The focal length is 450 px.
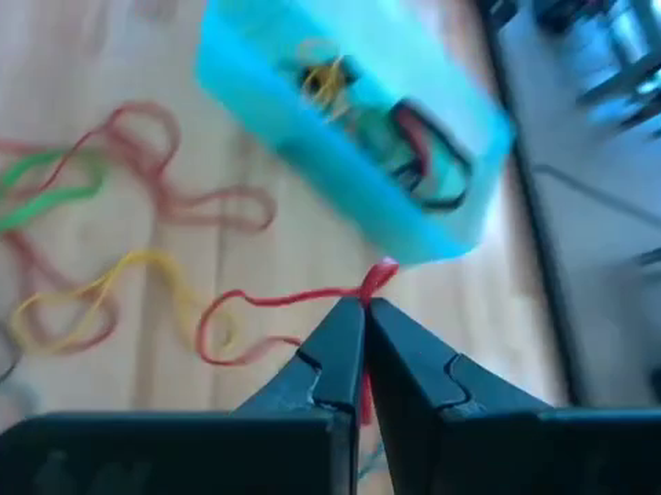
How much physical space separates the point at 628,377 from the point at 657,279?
0.903m

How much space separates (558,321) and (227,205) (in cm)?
36.5

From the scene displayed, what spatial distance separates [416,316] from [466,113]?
0.213m

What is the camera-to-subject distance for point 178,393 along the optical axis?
0.823ft

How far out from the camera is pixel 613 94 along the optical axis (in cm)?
311.6

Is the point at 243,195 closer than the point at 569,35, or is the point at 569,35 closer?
the point at 243,195

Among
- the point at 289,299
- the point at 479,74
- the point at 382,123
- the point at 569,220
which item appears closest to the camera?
the point at 289,299

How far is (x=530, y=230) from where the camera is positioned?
0.513 m

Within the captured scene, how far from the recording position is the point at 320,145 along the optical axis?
1.034ft

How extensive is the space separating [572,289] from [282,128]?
2210 mm

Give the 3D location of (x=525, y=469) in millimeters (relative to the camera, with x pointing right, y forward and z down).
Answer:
(18, 40, 20)

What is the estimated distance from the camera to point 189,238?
11.24 inches

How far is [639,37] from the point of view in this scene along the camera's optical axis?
291.3 centimetres

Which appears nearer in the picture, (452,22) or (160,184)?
(160,184)

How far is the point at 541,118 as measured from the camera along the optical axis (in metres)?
2.628

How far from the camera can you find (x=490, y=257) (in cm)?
45.6

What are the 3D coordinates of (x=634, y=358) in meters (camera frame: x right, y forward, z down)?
(1.530, 2.242, 0.559)
